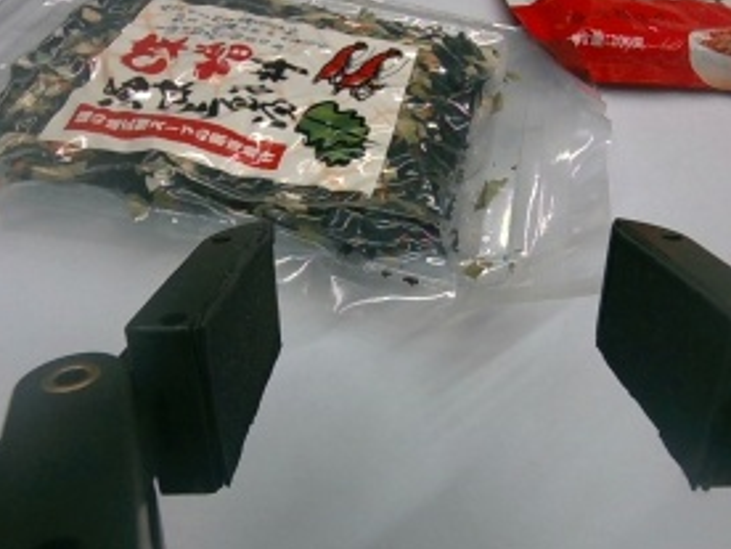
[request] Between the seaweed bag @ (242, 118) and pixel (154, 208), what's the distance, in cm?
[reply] 4.8cm.
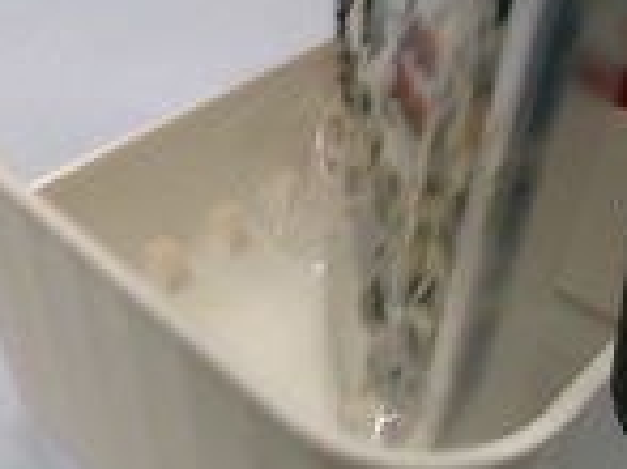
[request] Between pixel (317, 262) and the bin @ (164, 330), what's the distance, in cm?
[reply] 13.6cm.
